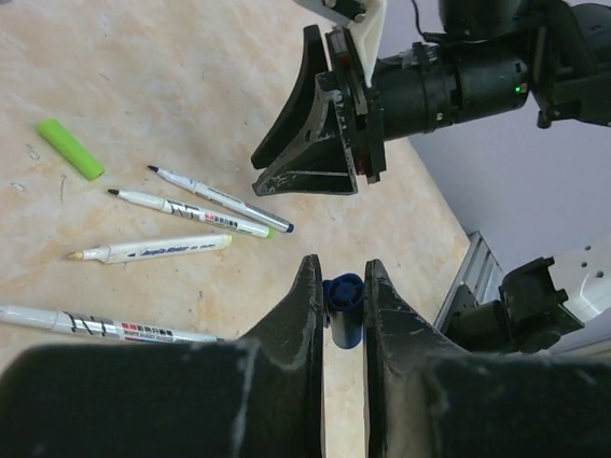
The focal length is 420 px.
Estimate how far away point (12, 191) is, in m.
0.227
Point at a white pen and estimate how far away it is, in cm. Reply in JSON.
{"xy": [169, 206], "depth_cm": 29.2}
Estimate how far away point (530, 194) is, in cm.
76.1
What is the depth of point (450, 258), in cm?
66.5
